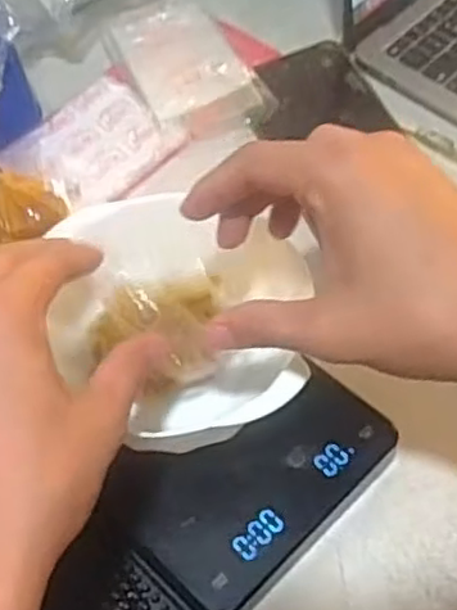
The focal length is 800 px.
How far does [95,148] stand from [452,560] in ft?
1.07

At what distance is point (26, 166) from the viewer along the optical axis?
514mm

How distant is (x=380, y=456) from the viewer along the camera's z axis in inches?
15.20

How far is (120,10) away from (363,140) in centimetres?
35.4

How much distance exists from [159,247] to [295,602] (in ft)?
0.62

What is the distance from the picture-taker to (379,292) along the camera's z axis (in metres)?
0.28

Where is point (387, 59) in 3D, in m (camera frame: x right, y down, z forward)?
(0.102, -0.160, 0.549)

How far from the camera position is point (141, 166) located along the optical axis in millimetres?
517

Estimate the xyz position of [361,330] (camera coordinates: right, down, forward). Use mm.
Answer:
(46, 10, 287)

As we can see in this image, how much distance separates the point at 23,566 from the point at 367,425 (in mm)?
200

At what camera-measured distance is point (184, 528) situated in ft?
1.20

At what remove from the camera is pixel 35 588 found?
0.798ft

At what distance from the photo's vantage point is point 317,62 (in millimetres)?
547

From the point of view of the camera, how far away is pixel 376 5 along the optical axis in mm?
555

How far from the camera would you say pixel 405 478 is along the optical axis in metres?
0.40

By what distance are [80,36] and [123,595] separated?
0.40 metres

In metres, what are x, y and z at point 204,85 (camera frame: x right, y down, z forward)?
(-0.017, -0.140, 0.525)
